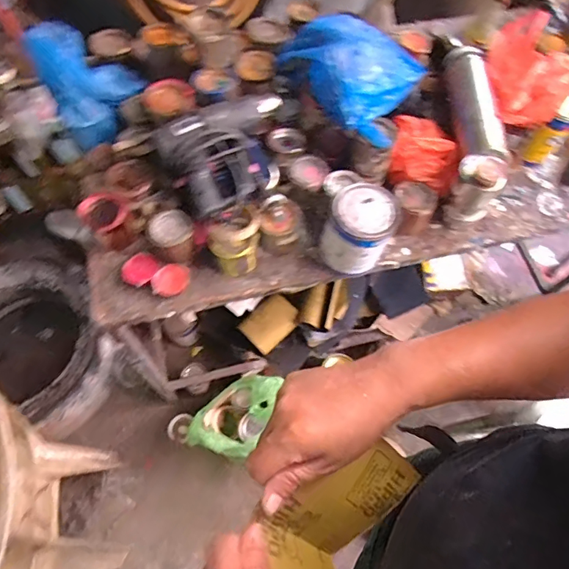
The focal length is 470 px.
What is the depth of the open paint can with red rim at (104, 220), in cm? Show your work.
Edges: (110, 191), (109, 248)
Real span ≈ 9.5 cm
Span in the image = √((110 - 109)² + (248 - 191)²) = 57 px
Distance from the camera = focal length · real span / span in the image = 470 · 9.5 / 57 = 78.3 cm
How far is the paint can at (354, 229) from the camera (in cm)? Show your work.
Edges: (373, 184), (345, 275)
Real span ≈ 15.6 cm
Span in the image = √((373 - 345)² + (275 - 184)²) = 95 px
Distance from the camera = focal length · real span / span in the image = 470 · 15.6 / 95 = 77.2 cm
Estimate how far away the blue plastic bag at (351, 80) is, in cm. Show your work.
Edges: (276, 57), (391, 144)
Real span ≈ 24.8 cm
Span in the image = √((391 - 276)² + (144 - 57)²) = 144 px
Distance from the camera = focal length · real span / span in the image = 470 · 24.8 / 144 = 80.9 cm
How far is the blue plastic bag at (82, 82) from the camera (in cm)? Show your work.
Edges: (24, 47), (120, 119)
Real span ≈ 22.0 cm
Span in the image = √((120 - 24)² + (119 - 47)²) = 120 px
Distance from the camera = focal length · real span / span in the image = 470 · 22.0 / 120 = 86.2 cm
